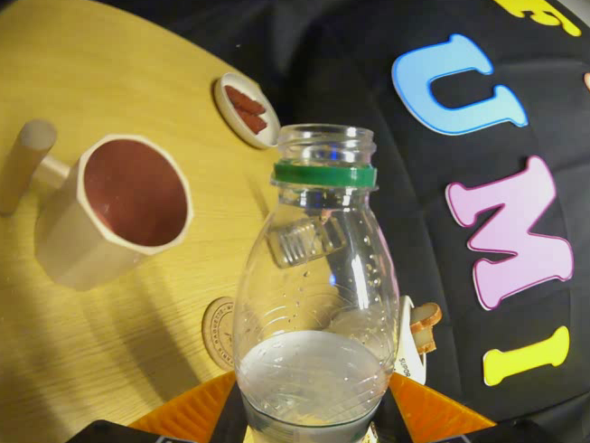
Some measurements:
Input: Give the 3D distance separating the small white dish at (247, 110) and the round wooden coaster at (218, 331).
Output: 529 millimetres
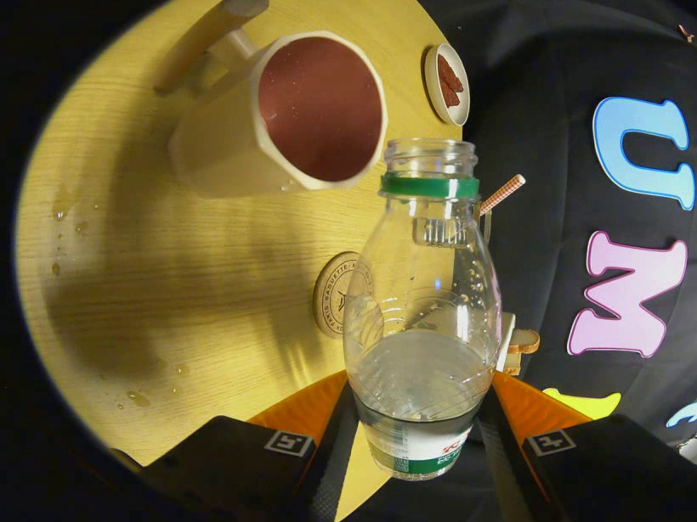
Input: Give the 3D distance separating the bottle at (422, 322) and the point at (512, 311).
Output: 594 millimetres
